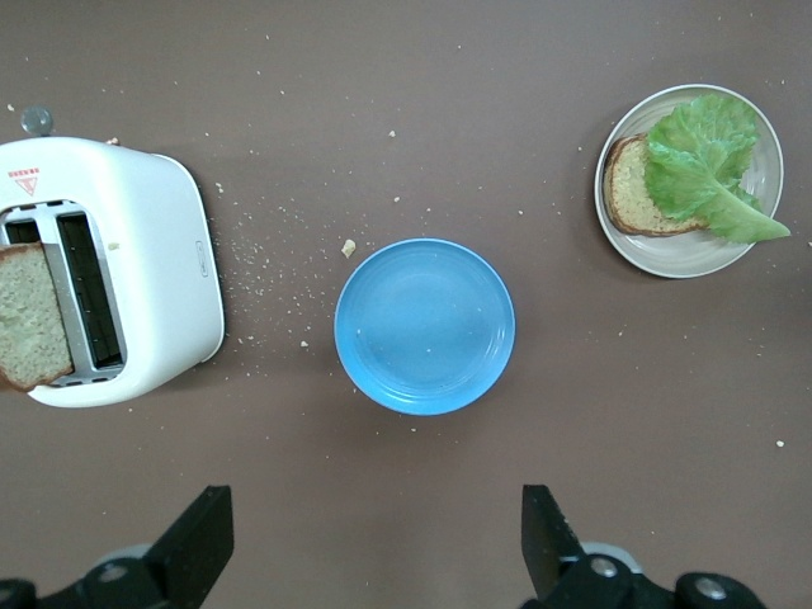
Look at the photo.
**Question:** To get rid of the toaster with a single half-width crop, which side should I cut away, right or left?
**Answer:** left

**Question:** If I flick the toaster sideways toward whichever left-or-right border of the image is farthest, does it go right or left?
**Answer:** right

